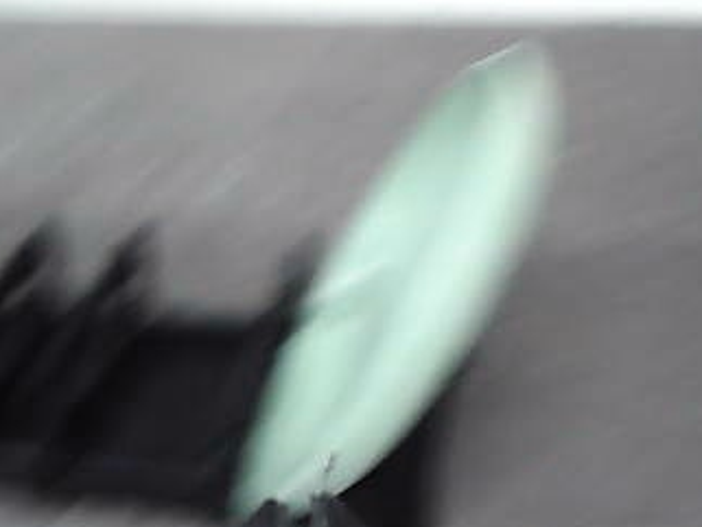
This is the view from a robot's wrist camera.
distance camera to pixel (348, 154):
65 centimeters
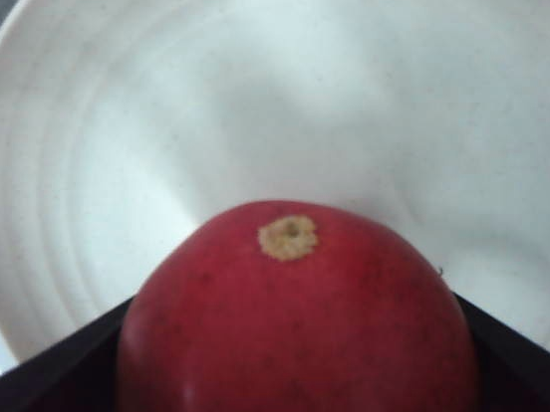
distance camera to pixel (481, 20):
11 centimeters
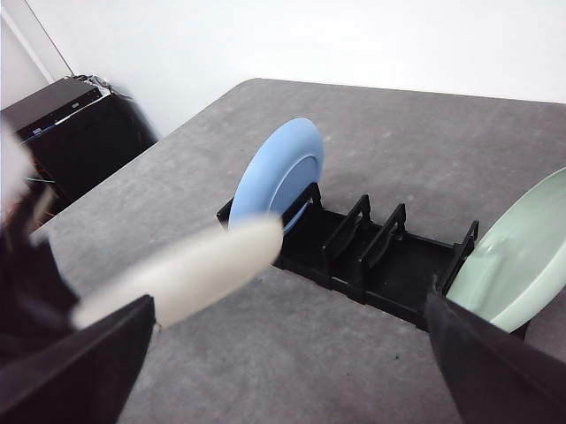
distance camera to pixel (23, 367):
8 centimeters
